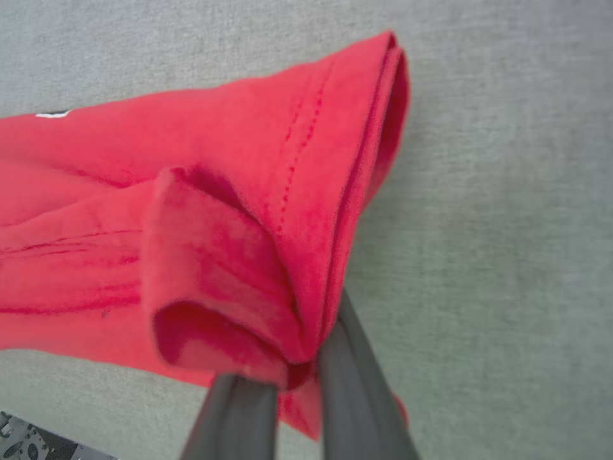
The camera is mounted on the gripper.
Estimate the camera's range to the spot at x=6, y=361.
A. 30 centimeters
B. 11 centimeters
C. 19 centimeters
C.

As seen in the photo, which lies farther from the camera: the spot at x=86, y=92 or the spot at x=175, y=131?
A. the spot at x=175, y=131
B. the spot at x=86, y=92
B.

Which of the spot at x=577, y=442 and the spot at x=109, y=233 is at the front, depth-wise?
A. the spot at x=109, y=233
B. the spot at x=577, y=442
B.

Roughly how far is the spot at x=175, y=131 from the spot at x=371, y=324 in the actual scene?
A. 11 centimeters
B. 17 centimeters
A.

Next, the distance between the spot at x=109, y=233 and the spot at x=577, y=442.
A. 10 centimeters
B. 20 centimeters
B.

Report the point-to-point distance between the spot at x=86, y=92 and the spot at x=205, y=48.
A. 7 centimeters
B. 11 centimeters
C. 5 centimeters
A.

